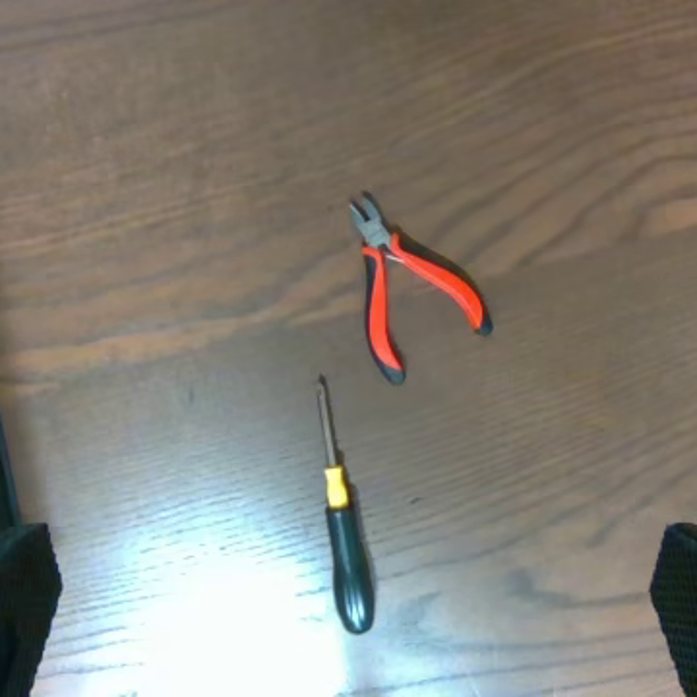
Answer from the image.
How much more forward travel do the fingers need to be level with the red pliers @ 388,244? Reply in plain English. 11 in along the approach axis.
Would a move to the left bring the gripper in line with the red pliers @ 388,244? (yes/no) No.
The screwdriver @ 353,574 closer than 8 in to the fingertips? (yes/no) No.
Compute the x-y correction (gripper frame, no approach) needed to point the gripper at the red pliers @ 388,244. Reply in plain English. Move 1 in right and 1 in down.
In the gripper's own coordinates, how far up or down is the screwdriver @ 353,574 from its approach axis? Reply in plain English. The gripper should go 8 in down.
